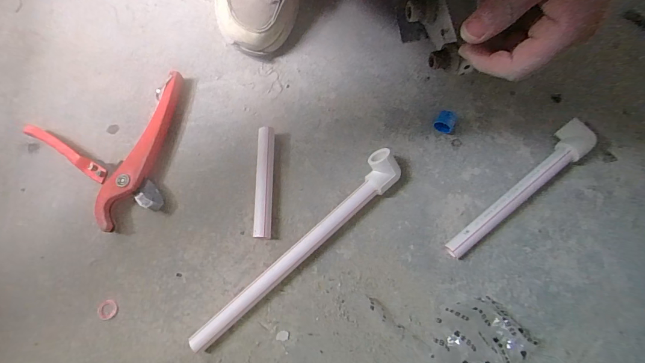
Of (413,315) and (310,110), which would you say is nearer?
(413,315)

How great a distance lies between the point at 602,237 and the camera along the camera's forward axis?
367 millimetres

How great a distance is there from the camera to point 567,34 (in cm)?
23.9

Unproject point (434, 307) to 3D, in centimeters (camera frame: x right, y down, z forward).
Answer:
(12.8, 14.5, 39.0)

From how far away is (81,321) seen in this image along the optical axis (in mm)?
379

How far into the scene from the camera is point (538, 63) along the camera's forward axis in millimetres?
247

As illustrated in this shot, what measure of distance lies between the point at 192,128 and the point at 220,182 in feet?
0.28

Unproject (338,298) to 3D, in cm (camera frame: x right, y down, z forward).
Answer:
(1.8, 13.5, 39.0)

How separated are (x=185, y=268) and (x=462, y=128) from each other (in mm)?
391

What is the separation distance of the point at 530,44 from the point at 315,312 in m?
0.33

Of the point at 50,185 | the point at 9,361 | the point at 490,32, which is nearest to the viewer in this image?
the point at 490,32

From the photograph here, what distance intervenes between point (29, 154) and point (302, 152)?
1.150 ft

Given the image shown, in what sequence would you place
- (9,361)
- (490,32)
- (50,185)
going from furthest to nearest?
(50,185) > (9,361) > (490,32)

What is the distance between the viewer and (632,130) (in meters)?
0.41

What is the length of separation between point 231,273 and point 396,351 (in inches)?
8.11

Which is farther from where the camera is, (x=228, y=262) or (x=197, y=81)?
(x=197, y=81)

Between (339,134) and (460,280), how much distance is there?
0.759 ft

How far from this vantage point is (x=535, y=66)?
0.25m

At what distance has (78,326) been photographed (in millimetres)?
377

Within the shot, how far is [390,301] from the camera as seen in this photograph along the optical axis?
392 millimetres

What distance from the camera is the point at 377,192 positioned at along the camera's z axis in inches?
15.96

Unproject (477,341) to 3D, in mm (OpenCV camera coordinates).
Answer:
(163, 169, 358)

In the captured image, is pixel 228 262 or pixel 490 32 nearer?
pixel 490 32
